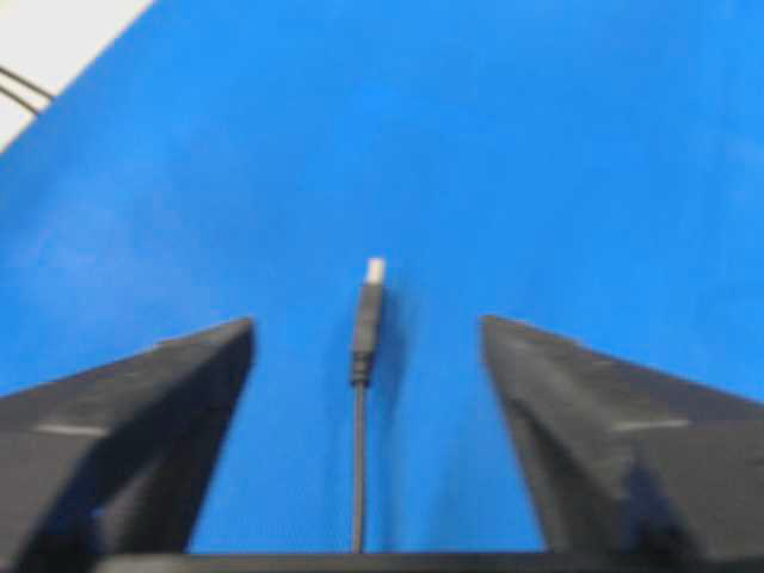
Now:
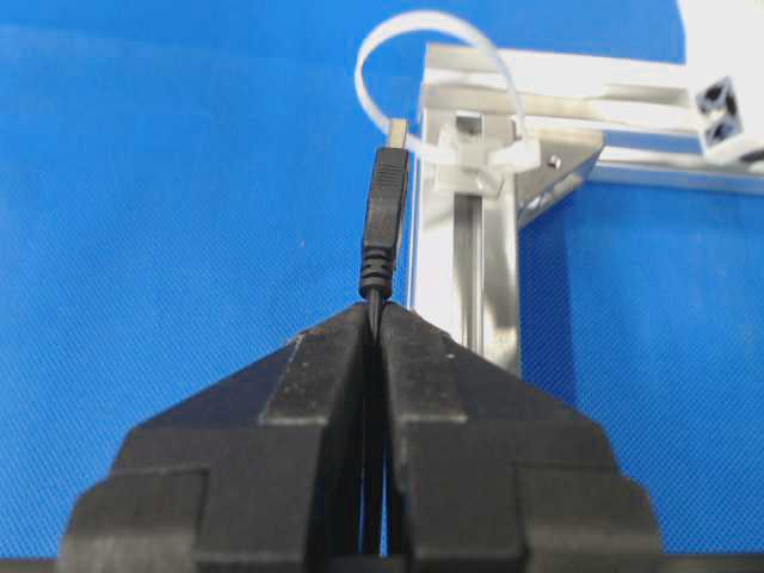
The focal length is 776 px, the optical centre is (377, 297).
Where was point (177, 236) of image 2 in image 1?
[628, 227]
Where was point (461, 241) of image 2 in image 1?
out of view
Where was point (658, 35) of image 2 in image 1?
out of view
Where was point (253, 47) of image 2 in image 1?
[696, 96]
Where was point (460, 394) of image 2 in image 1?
on the gripper
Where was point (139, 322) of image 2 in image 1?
[594, 285]
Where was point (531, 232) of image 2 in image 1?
out of view
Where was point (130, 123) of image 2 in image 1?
[589, 131]
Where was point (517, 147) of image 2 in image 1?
out of view
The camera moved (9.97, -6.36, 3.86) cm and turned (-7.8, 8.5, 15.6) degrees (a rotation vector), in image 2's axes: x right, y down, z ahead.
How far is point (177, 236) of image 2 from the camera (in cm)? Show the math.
In image 1: (628, 227)
Lens distortion: small
With the camera's turn undone = (628, 227) rotated by (7.8, -8.5, -15.6) degrees = (470, 74)
Disparity in x = 470 - 177 = 293 px
Pixels from centre = 470 - 377 = 93 px
Depth = (focal length * move right - pixels from centre * move ahead) / disparity = (776 * 9.97 - 93 * 3.86) / 293 = (7736.72 - 358.98) / 293 = 7377.74 / 293 = 25.2 cm
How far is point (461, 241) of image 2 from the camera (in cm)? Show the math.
In image 1: out of view, so can't triangulate
Estimated depth ≈ 22.2 cm
